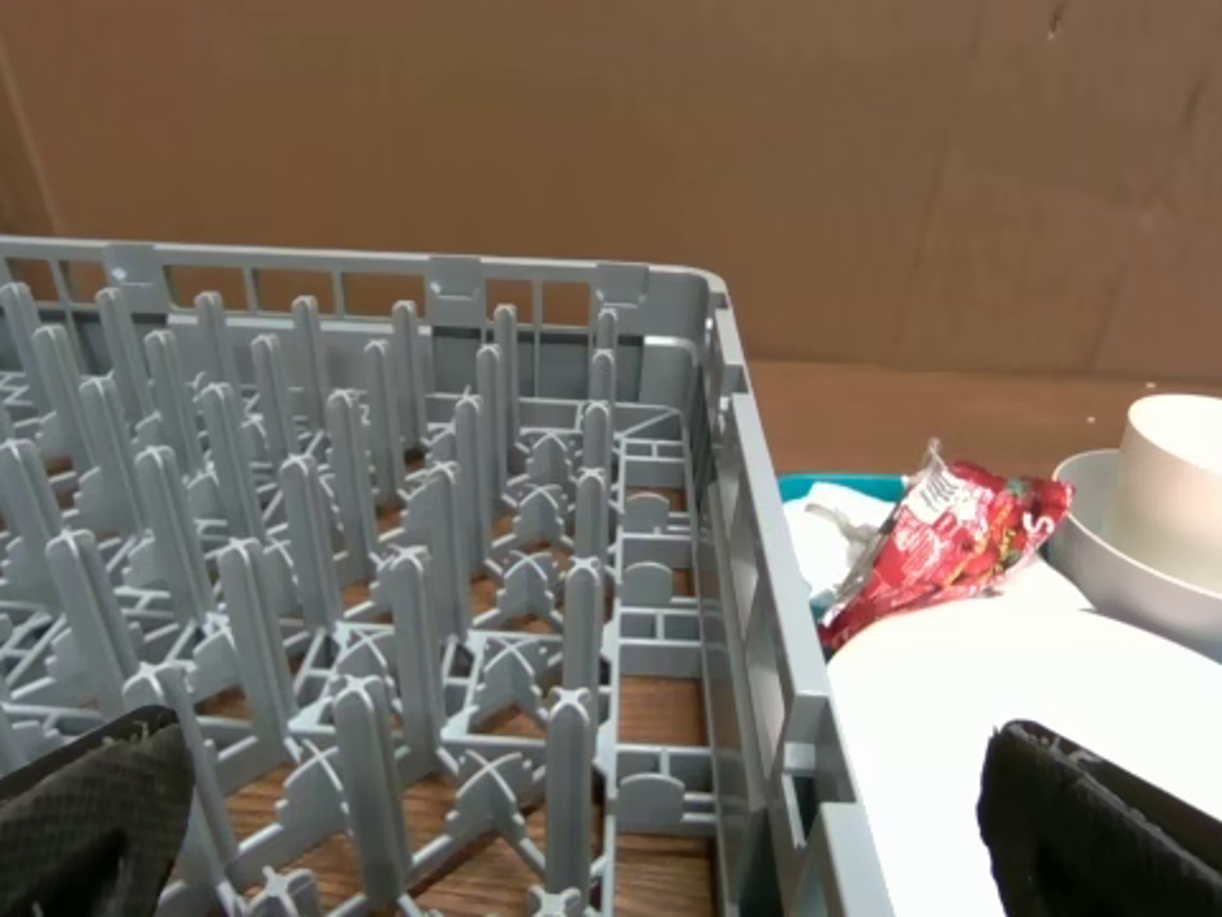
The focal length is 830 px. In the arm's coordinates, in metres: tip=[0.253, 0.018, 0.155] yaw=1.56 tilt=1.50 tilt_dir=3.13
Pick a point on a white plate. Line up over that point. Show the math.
White plate: pixel (958, 671)
Where the gripper would land: below the image
Gap right in the image ≈ 0.149 m
Gap up in the image ≈ 0.169 m
Image right, in the arm's axes = (cos(yaw), sin(yaw)) = (cos(1.56), sin(1.56)) = (0.011, 1.000)
Image up, in the arm's axes = (-sin(yaw), cos(yaw)) = (-1.000, 0.011)
Move = gap right × image right + gap up × image up = 0.149 × (0.011, 1.000) + 0.169 × (-1.000, 0.011) = (-0.167, 0.151) m
Target = tip + move = (0.253, 0.018) + (-0.167, 0.151) = (0.086, 0.169) m
Length of the move = √((-0.167)² + 0.151²) = 0.225 m
Lined up already (within 0.02 m)? 0.225 ≥ 0.02, so no
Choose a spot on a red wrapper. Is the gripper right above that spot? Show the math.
Red wrapper: pixel (971, 526)
Where the gripper would land: below the image
Gap right in the image ≈ 0.170 m
Gap up in the image ≈ 0.226 m
Image right, in the arm's axes = (cos(yaw), sin(yaw)) = (cos(1.56), sin(1.56)) = (0.011, 1.000)
Image up, in the arm's axes = (-sin(yaw), cos(yaw)) = (-1.000, 0.011)
Move = gap right × image right + gap up × image up = 0.170 × (0.011, 1.000) + 0.226 × (-1.000, 0.011) = (-0.224, 0.172) m
Target = tip + move = (0.253, 0.018) + (-0.224, 0.172) = (0.029, 0.190) m
Length of the move = √((-0.224)² + 0.172²) = 0.282 m
Lined up (within 0.02 m)? 0.282 ≥ 0.02, so no
